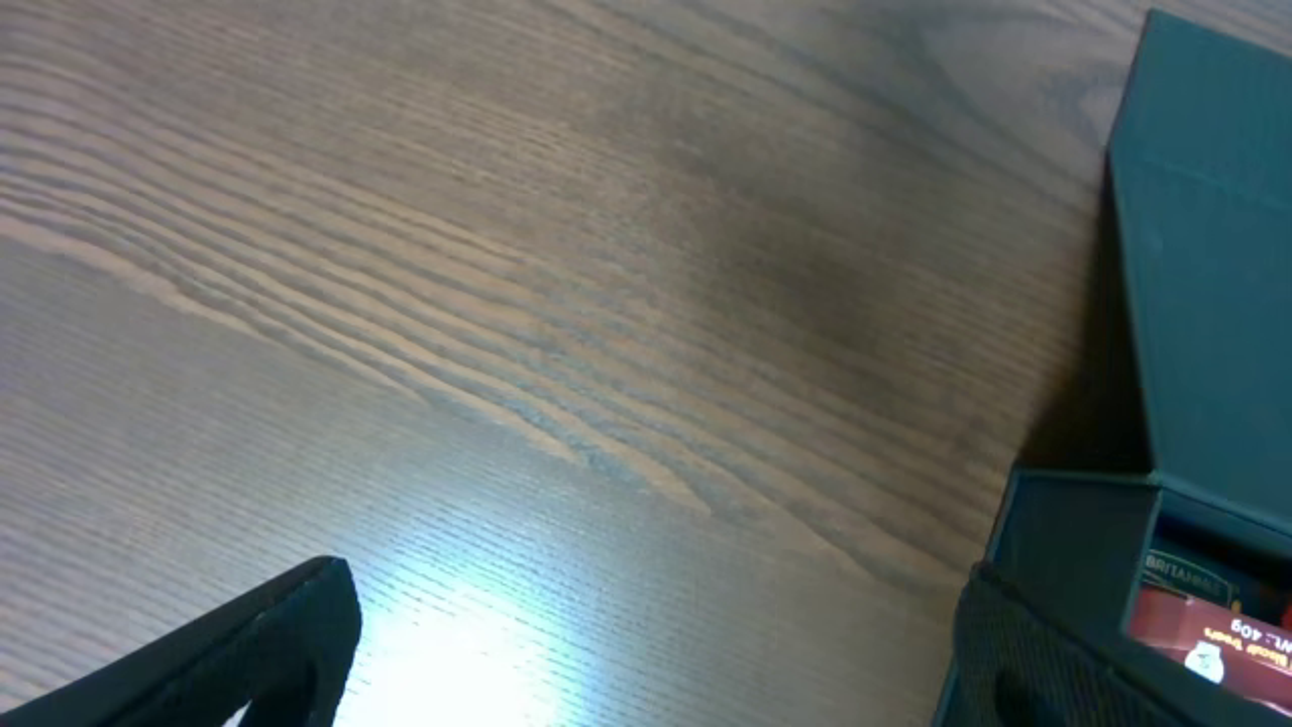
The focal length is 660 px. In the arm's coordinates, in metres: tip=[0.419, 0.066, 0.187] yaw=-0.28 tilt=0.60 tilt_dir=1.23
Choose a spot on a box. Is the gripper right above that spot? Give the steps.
Box: pixel (1200, 150)
Spot straight below the gripper: (629, 502)
Error right in the picture ≈ 0.274 m
Error up in the picture ≈ 0.170 m
Picture right, in the arm's axes = (cos(yaw), sin(yaw)) = (cos(-0.28), sin(-0.28)) = (0.961, -0.276)
Picture up, in the arm's axes = (-sin(yaw), cos(yaw)) = (0.276, 0.961)
Move = error right × picture right + error up × picture up = 0.274 × (0.961, -0.276) + 0.170 × (0.276, 0.961) = (0.310, 0.088) m
Goal = tip + move = (0.419, 0.066) + (0.310, 0.088) = (0.729, 0.154) m
Distance to move = √(0.310² + 0.088²) = 0.322 m
Lined up (within 0.02 m)? 0.322 ≥ 0.02, so no
